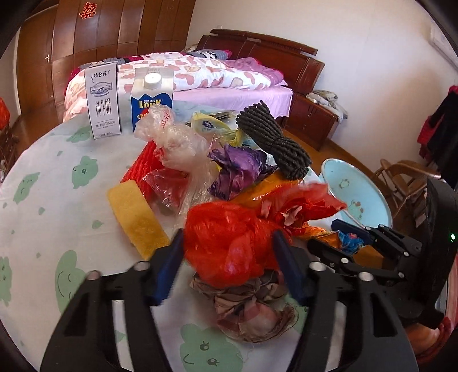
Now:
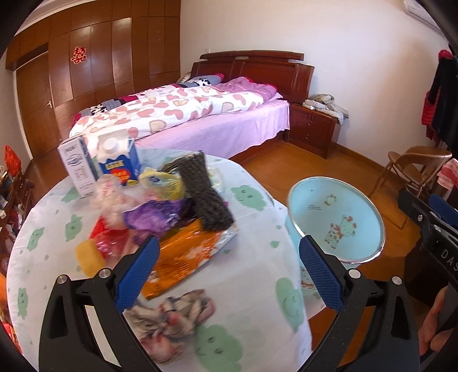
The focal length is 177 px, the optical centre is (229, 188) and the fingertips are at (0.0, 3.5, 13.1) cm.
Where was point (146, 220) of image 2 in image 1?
[246, 159]
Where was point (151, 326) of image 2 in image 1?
[246, 294]
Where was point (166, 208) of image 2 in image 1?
[254, 153]
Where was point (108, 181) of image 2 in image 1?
[166, 111]
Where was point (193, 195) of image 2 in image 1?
[268, 143]
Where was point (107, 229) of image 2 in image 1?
[164, 166]
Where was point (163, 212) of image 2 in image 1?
[254, 156]
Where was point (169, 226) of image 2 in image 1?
[257, 174]
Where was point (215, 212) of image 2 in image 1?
[300, 158]
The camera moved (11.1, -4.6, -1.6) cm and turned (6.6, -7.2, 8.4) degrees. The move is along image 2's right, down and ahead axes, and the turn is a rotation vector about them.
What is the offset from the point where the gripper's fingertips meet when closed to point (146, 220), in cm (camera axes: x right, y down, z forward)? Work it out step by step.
Same point in image 1: (246, 159)
Lens distortion: small
Without the rotation = (246, 159) rotated by (-6.6, 7.2, -8.4) degrees = (265, 175)
Shift in x = 265 - 146 = 119 px
Pixels from centre = 265 - 229 = 36 px
Depth = (focal length · move right - pixels from centre · move ahead) / shift = (177 · 11.1 - 36 · (-1.6)) / 119 = (1964.7 - (-57.6)) / 119 = 2022.3 / 119 = 17.0 cm
Right of the camera ≈ -8.8 cm
Down from the camera ≈ 3.4 cm
From the fingertips = (right, down, depth) - fingertips = (-8.8, 3.4, 17.0) - (0.0, 3.5, 13.1) = (-8.8, -0.1, 3.9) cm
Is that point where the fingertips would close? no
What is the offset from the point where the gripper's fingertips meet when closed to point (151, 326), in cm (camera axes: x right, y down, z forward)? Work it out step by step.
Same point in image 1: (246, 294)
Lens distortion: too large to triangulate
Depth ≈ 11.1 cm
Right of the camera ≈ -7.0 cm
Down from the camera ≈ 12.5 cm
From the fingertips = (right, down, depth) - fingertips = (-7.0, 12.5, 11.1) - (0.0, 3.5, 13.1) = (-7.0, 9.0, -2.0) cm
Is that point where the fingertips would close? no
